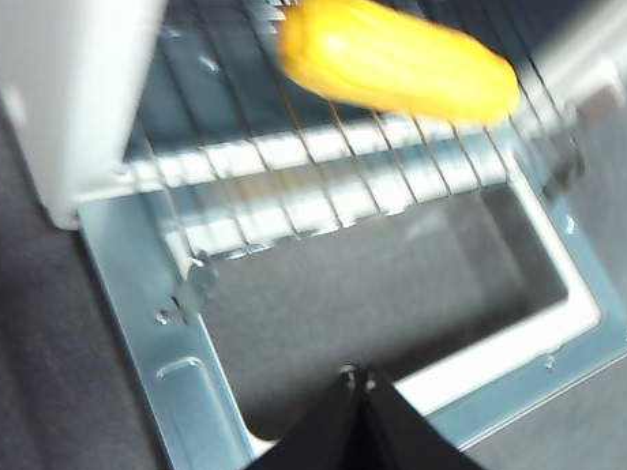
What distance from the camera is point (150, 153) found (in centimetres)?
25.6

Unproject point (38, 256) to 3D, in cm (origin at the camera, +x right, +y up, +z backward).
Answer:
(-12.5, -1.0, -29.6)

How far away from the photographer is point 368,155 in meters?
0.354

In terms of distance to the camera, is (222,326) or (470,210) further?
(470,210)

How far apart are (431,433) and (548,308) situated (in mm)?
292

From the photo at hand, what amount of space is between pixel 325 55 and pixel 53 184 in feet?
0.384

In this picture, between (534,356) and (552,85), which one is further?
(552,85)

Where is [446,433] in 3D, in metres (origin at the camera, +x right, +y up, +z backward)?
(0.063, -0.095, -0.287)

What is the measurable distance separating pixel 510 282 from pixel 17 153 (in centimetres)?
29.7

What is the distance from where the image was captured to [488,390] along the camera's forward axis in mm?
307

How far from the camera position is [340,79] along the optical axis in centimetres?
26.7

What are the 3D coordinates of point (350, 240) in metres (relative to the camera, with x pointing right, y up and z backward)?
(0.022, -0.003, -0.368)

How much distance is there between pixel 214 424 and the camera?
0.255 m

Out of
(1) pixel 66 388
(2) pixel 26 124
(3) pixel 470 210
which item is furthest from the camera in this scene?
(3) pixel 470 210

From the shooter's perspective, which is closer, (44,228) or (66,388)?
(66,388)

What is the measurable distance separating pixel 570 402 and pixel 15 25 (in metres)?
0.355

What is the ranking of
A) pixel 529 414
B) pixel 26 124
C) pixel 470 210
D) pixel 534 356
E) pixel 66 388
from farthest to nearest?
pixel 470 210 → pixel 529 414 → pixel 534 356 → pixel 66 388 → pixel 26 124

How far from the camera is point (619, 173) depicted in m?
0.504

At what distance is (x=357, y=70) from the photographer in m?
0.265

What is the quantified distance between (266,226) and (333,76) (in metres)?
0.091

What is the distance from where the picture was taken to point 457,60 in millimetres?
289

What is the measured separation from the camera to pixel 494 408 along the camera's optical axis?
0.303 meters

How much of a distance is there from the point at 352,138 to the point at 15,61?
0.516ft
